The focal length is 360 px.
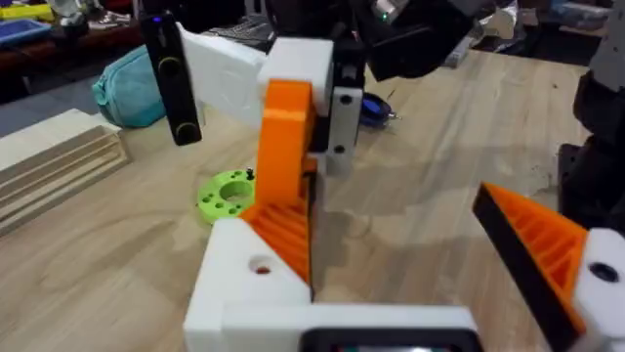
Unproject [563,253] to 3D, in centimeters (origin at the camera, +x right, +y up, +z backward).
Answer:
(8.6, -2.5, -12.0)

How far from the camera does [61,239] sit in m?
0.387

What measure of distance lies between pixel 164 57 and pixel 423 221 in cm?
31.1

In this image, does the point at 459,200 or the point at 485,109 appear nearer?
the point at 459,200

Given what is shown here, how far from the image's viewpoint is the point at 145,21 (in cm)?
27.2

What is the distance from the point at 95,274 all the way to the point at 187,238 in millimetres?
91

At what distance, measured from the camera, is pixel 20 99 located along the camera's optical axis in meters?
1.279

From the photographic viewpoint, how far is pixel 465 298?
32.9cm

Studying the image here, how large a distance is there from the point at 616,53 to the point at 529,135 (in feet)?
0.837

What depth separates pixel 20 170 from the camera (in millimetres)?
413

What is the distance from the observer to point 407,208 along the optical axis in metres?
0.425

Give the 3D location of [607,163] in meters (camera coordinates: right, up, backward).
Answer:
(0.319, 0.017, -0.380)

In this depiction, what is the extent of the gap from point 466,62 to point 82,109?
4.011 feet

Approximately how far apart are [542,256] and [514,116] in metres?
0.565

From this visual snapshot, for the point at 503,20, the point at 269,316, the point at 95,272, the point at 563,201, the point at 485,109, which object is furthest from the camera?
the point at 503,20

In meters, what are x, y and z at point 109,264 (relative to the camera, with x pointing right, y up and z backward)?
(-0.202, -0.086, -0.359)

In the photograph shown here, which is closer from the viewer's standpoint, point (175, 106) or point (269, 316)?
point (269, 316)

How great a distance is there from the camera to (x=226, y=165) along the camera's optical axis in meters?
0.493

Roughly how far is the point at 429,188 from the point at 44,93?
1.472 meters

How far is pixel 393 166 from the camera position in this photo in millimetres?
491

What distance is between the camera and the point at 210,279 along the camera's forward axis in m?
0.152

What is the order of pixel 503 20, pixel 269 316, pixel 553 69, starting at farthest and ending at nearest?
pixel 503 20 → pixel 553 69 → pixel 269 316

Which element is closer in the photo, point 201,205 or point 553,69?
point 201,205
